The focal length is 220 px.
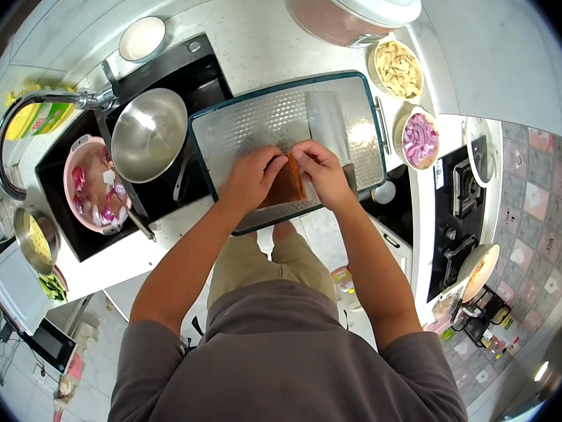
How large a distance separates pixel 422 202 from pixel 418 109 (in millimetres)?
307

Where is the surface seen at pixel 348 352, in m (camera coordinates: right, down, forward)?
(0.095, 0.198, 0.245)

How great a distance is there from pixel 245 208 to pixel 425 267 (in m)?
0.780

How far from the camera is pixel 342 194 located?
1.110 ft

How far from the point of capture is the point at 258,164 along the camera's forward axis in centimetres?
34.6

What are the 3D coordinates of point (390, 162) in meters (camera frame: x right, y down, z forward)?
(0.298, -0.132, 0.526)

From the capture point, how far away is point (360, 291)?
349 millimetres

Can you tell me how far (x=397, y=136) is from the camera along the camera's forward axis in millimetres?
482

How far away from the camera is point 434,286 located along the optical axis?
1.025m

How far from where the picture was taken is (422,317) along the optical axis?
2.877ft

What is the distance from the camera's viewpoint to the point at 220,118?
0.405 metres

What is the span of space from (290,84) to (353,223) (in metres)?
0.306

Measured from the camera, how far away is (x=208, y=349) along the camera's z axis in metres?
0.236

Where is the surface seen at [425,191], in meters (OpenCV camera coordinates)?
(0.470, -0.064, 0.582)

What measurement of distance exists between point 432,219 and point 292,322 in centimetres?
63.4

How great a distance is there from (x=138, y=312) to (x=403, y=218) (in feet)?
4.578

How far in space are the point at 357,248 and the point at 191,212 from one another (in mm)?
367

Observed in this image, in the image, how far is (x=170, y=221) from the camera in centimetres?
48.1
